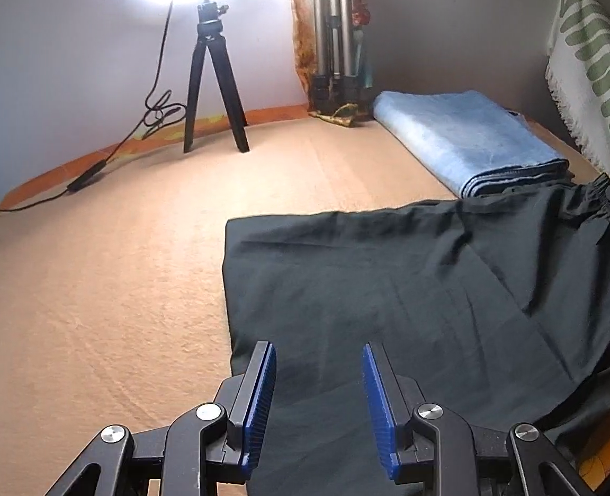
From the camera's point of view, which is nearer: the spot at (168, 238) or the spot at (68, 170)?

The spot at (168, 238)

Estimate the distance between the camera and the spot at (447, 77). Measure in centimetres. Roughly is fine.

57 centimetres

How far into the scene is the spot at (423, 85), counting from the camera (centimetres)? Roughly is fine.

57 centimetres

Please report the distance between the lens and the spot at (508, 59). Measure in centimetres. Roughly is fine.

55 centimetres

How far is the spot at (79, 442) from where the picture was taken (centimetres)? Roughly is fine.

16 centimetres

